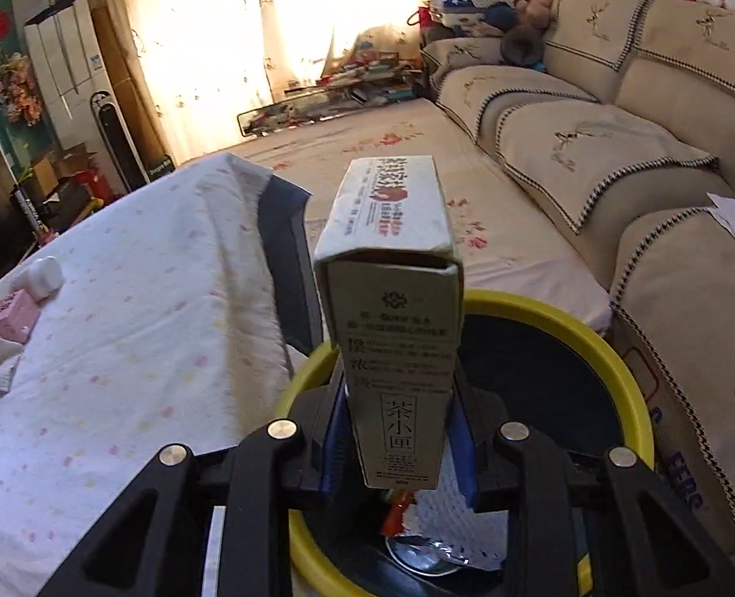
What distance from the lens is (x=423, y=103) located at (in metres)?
2.013

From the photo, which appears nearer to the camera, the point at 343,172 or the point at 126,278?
the point at 126,278

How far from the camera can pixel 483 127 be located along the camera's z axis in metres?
1.257

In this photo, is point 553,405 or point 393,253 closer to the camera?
point 393,253

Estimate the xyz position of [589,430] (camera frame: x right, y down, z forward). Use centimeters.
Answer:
(14.9, 9.4, 20.4)

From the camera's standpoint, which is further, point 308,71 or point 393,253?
point 308,71

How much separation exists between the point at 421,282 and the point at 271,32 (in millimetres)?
2802

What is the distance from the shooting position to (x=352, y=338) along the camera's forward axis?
0.080 meters

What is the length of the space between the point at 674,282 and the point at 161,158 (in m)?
3.062

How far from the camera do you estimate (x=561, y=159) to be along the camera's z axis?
2.675ft

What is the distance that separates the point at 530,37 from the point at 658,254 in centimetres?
160.4

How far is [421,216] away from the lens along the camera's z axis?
7.6 cm

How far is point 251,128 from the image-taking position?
2.237 m

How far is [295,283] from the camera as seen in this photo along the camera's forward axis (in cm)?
54.9

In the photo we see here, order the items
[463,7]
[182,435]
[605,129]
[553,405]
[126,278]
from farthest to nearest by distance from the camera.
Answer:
[463,7], [605,129], [126,278], [553,405], [182,435]

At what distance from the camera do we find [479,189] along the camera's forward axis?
1.203 metres

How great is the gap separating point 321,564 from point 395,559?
164 mm

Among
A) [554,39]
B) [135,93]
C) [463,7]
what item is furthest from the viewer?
[135,93]

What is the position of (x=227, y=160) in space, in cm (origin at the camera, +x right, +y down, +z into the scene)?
(-16.9, -15.9, 38.3)

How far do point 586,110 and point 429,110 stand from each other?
117.7cm

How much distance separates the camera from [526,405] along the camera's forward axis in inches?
10.50

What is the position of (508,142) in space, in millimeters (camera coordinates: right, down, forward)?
(469, -523, 1071)

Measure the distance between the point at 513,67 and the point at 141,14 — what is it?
260.7 cm
